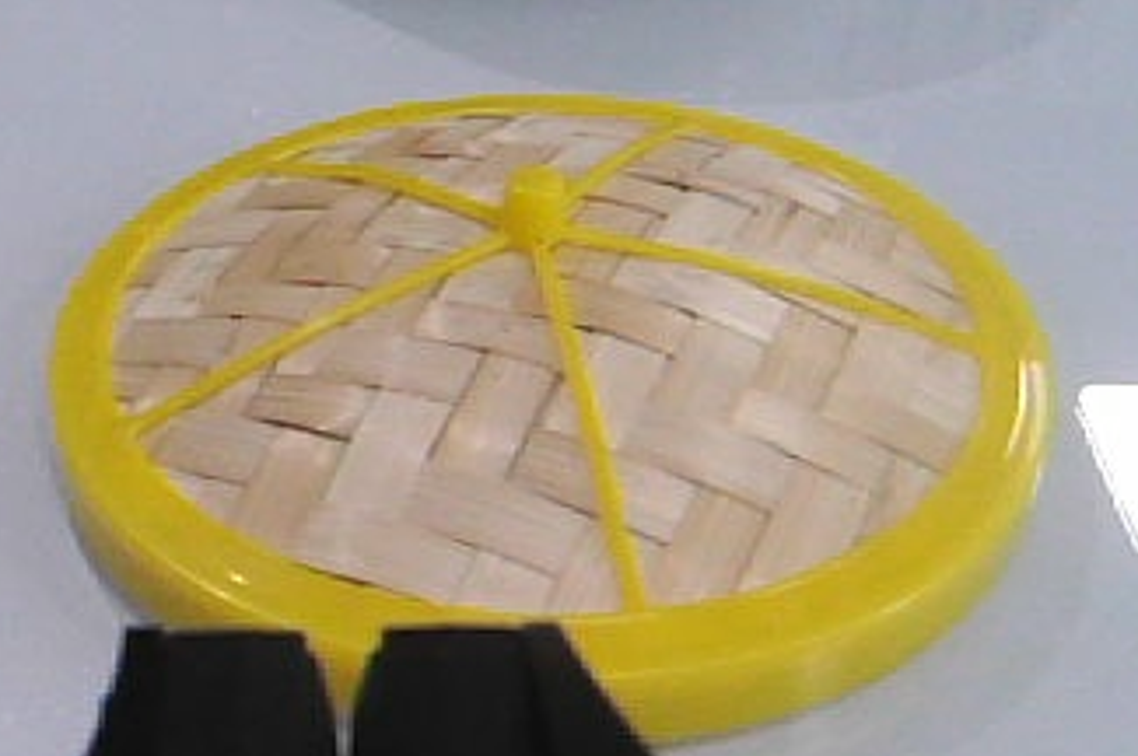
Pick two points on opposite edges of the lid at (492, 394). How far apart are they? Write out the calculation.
Real size ≈ 21.1 cm
Opposite edges: (56, 322), (1033, 484)
Size in the image = √((1033 − 56)² + (484 − 322)²) = 990 px
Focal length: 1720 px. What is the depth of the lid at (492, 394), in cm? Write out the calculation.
Distance = focal length × real size ÷ size in the image = 1720 × 21.1 ÷ 990 = 36.7 cm
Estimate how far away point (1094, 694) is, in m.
0.317
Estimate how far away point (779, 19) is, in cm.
56.6
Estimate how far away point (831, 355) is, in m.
0.360
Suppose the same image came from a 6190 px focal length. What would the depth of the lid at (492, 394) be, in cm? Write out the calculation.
Distance = focal length × real size ÷ size in the image = 6190 × 21.1 ÷ 990 = 131.9 cm
